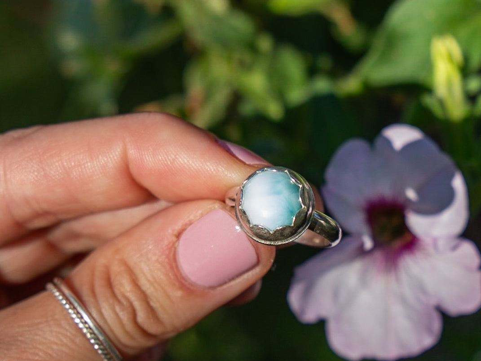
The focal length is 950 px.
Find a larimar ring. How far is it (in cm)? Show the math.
Pixel: (281, 210)
Opposite edges: (232, 187), (339, 239)
Apparent size = √((339 − 232)² + (239 − 187)²) = 119 px
Actual size ≈ 1.9 cm
Distance from the camera = focal length × actual size ÷ apparent size = 950 × 1.9 ÷ 119 = 15.2 cm
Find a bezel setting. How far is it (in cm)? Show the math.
Pixel: (280, 230)
Opposite edges: (243, 229), (313, 193)
Apparent size = √((313 − 243)² + (229 − 193)²) = 79 px
Actual size ≈ 1.3 cm
Distance from the camera = focal length × actual size ÷ apparent size = 950 × 1.3 ÷ 79 = 15.6 cm
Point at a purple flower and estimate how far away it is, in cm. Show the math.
Pixel: (391, 249)
Opposite edges: (372, 357), (414, 127)
Apparent size = √((414 − 372)² + (357 − 127)²) = 234 px
Actual size ≈ 4.4 cm
Distance from the camera = focal length × actual size ÷ apparent size = 950 × 4.4 ÷ 234 = 17.9 cm
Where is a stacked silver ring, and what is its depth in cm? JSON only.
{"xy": [87, 325], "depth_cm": 17.3}
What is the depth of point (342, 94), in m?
0.198
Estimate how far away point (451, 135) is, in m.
0.183
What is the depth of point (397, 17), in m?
0.194
